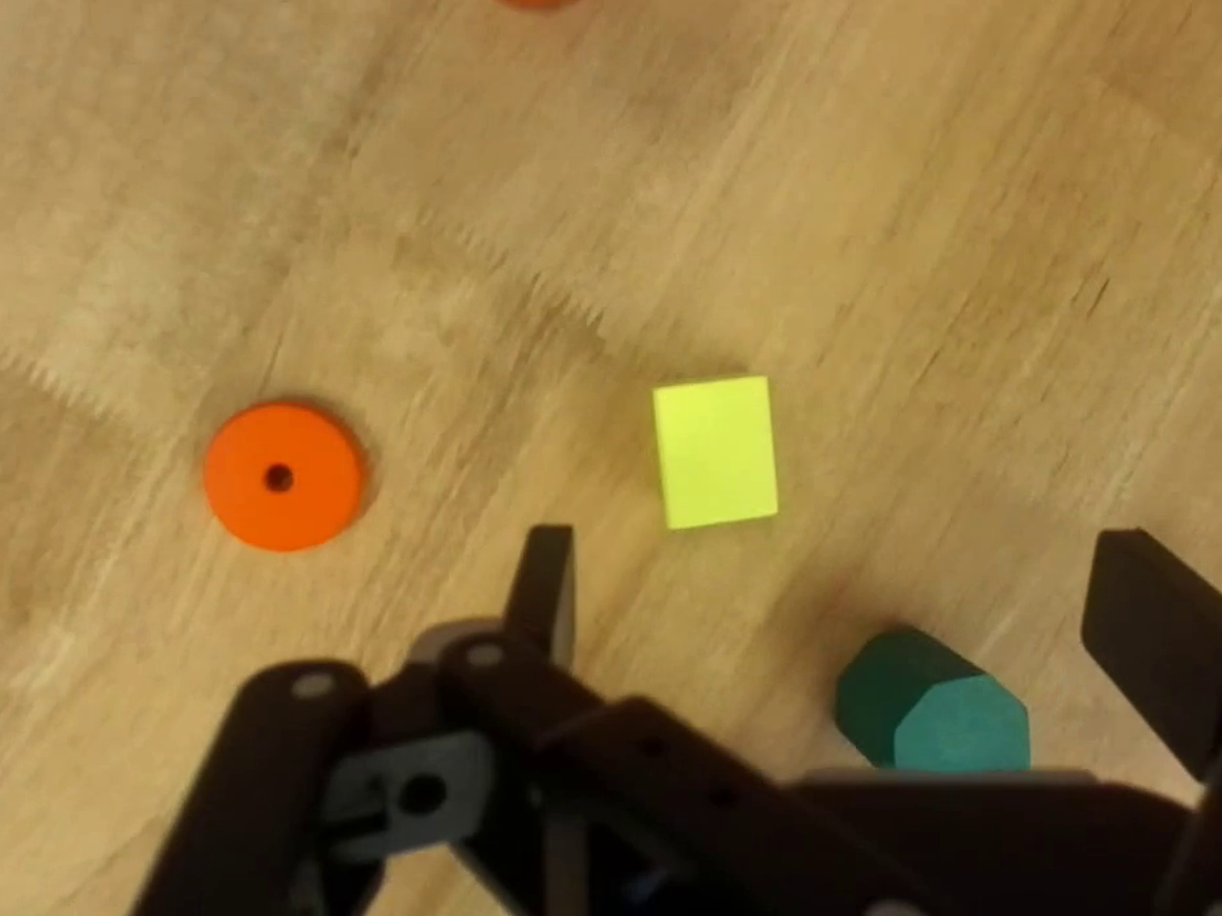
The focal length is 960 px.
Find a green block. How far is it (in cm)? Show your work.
Pixel: (935, 706)
Endpoints: (835, 700), (1019, 700)
Apparent size = 1019 - 835 = 184 px
Actual size ≈ 4.9 cm
Distance = focal length × actual size / apparent size = 960 × 4.9 / 184 = 25.6 cm
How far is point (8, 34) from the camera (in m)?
0.221
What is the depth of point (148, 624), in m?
0.241
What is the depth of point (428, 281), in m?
0.243
